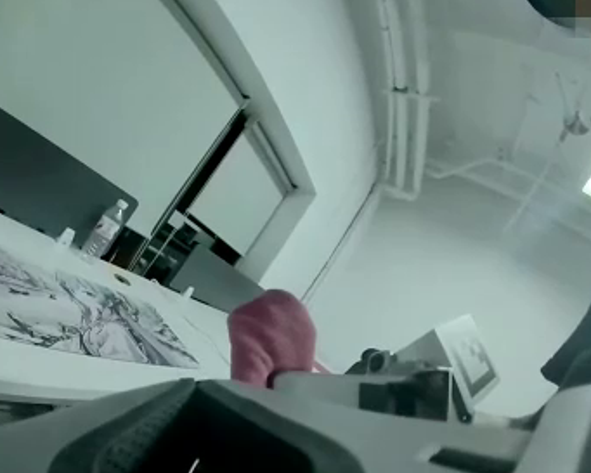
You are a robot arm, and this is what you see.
- Seen from the camera, which is farther off, the pink cloth seen at (271,335) or the spot at (45,212)?
- The spot at (45,212)
- what's the real distance the pink cloth seen at (271,335) to the spot at (45,212)
[centimetres] No need to be exact.
- 77 cm
- From this vantage point, how far off is the spot at (416,309) in centimetres? No need to be exact.
- 266 cm
- How far is the spot at (390,226) from where the picture was taken in centimetres? No need to be exact.
- 308 cm
- At what distance from the camera does the spot at (163,89) appear in centimetres? No need to be exact.
- 88 cm
- How far would I have to move to get from the spot at (66,290) to the spot at (422,356) in a straight line in centimetres? No need to be exact.
- 60 cm
